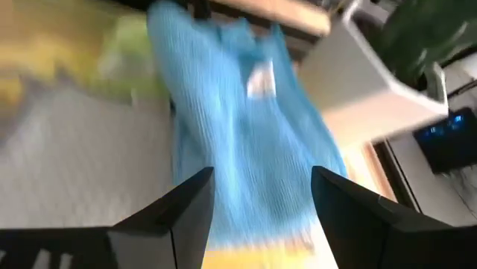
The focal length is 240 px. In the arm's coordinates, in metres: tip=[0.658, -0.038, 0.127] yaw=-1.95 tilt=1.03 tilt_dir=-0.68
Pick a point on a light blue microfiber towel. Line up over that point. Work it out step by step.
Light blue microfiber towel: pixel (246, 127)
Spot straight below the gripper: (236, 197)
Offset right in the image ~ 0.004 m
Offset up in the image ~ 0.045 m
Image right, in the arm's axes = (cos(yaw), sin(yaw)) = (cos(-1.95), sin(-1.95)) = (-0.370, -0.929)
Image up, in the arm's axes = (-sin(yaw), cos(yaw)) = (0.929, -0.370)
Move = offset right * image right + offset up * image up = 0.004 * (-0.370, -0.929) + 0.045 * (0.929, -0.370) = (0.040, -0.020) m
New position = tip + move = (0.658, -0.038) + (0.040, -0.020) = (0.698, -0.058) m
Distance to move = sqrt(0.040**2 + (-0.020)**2) = 0.045 m
Lined up before moving (within 0.02 m)? 0.045 >= 0.02, so no
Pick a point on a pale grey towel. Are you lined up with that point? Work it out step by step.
Pale grey towel: pixel (81, 157)
Spot straight below the gripper: (236, 197)
Offset right in the image ~ -0.080 m
Offset up in the image ~ 0.013 m
Image right, in the arm's axes = (cos(yaw), sin(yaw)) = (cos(-1.95), sin(-1.95)) = (-0.370, -0.929)
Image up, in the arm's axes = (-sin(yaw), cos(yaw)) = (0.929, -0.370)
Move = offset right * image right + offset up * image up = -0.080 * (-0.370, -0.929) + 0.013 * (0.929, -0.370) = (0.042, 0.070) m
New position = tip + move = (0.658, -0.038) + (0.042, 0.070) = (0.700, 0.032) m
Distance to move = sqrt(0.042**2 + 0.070**2) = 0.082 m
Lined up (within 0.02 m)? 0.082 >= 0.02, so no
